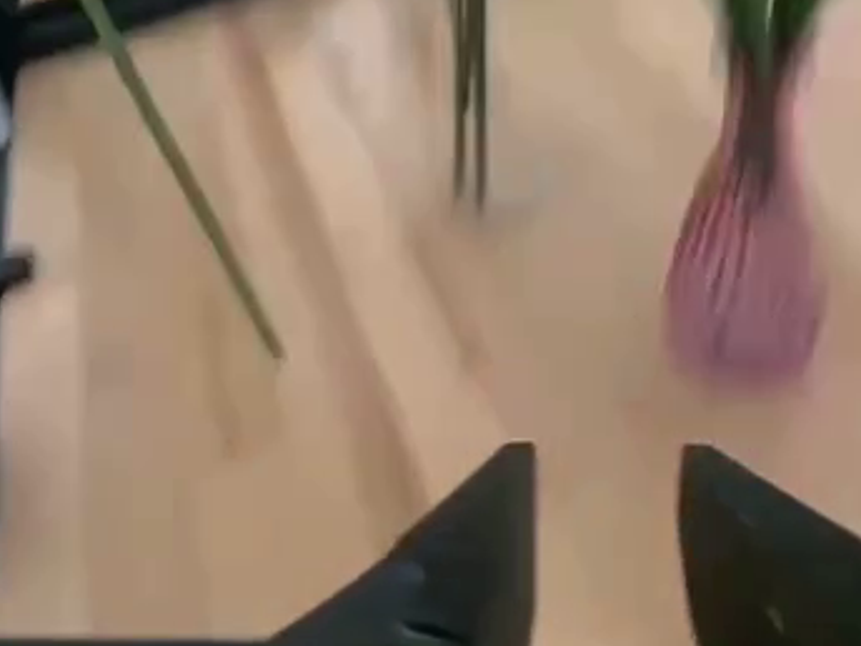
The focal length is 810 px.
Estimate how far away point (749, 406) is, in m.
0.34
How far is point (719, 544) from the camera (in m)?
0.09
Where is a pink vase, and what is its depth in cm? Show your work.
Location: (742, 276)
Edges: (684, 221), (807, 221)
Size in the image = 807 - 684 = 123 px
True size ≈ 4.7 cm
Distance = focal length × true size / size in the image = 810 × 4.7 / 123 = 31.0 cm
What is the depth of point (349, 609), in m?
0.06
